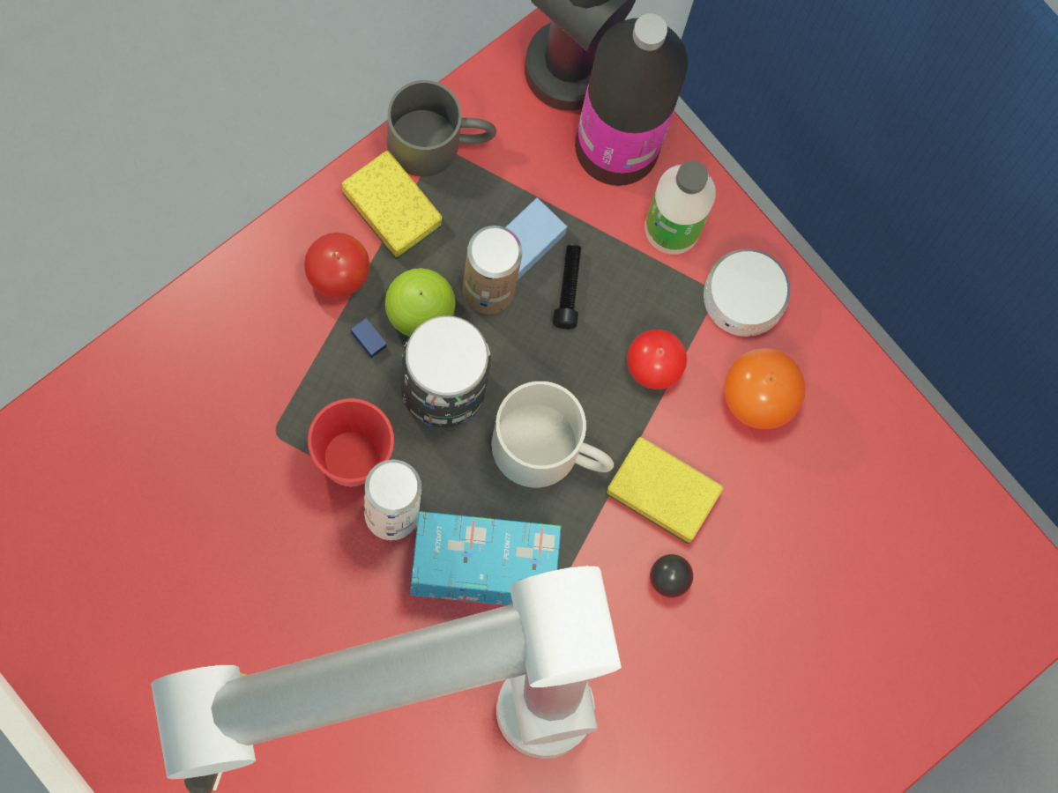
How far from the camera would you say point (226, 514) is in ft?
8.133

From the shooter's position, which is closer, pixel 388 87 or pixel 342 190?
pixel 342 190

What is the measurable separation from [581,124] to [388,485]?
43.4cm

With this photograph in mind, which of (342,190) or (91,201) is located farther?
(91,201)

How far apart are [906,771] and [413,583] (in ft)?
1.698

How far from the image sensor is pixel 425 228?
2.534 metres

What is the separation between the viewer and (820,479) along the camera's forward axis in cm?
252.7

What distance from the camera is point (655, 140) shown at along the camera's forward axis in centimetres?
248.5

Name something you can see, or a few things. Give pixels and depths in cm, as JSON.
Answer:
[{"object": "box", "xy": [536, 233], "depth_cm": 254.2}]

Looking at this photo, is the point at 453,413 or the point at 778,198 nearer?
the point at 453,413

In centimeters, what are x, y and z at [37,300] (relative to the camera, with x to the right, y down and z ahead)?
(-63.5, -12.4, 324.8)

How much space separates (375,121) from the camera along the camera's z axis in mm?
3339

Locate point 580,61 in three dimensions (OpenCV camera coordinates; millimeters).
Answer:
(52, -336, 2523)

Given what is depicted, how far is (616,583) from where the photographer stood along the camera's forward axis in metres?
2.487

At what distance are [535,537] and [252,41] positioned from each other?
1.176 metres

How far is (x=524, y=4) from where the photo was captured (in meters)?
3.393

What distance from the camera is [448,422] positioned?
2.489 m

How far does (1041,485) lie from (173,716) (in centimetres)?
153.8
